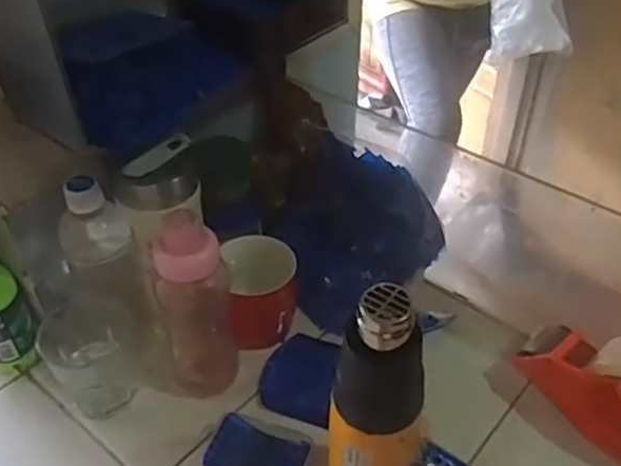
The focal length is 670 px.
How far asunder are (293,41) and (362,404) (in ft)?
1.146

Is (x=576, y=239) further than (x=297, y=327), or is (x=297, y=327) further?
(x=576, y=239)

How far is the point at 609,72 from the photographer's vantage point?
1.683m

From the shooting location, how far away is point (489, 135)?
6.712ft

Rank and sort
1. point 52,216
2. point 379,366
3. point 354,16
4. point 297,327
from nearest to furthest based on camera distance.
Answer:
point 379,366 → point 52,216 → point 297,327 → point 354,16

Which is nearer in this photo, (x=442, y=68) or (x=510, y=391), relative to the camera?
(x=510, y=391)

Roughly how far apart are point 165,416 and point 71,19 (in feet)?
1.237

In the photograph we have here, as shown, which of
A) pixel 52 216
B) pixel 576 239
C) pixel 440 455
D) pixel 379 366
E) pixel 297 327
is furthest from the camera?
pixel 576 239

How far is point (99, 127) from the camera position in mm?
491

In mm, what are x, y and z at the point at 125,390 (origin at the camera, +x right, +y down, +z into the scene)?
(-184, 158, 667)

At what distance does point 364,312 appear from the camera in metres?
0.423

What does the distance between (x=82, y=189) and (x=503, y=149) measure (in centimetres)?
161.9

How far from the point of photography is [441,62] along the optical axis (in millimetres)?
1568

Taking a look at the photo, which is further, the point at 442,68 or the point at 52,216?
the point at 442,68

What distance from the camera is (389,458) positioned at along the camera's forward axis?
48.5 centimetres

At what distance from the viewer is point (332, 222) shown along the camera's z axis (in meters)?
0.772

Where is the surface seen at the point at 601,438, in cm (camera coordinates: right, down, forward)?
(27.7, 19.5, 63.2)

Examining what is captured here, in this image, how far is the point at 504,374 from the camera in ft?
2.263

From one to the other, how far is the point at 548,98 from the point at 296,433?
58.67 inches

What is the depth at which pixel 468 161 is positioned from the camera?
2476mm

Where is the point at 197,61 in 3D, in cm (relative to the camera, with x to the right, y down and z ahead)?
(-8.9, -13.6, 53.5)

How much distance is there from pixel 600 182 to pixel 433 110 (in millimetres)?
620

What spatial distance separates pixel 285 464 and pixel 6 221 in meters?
0.333
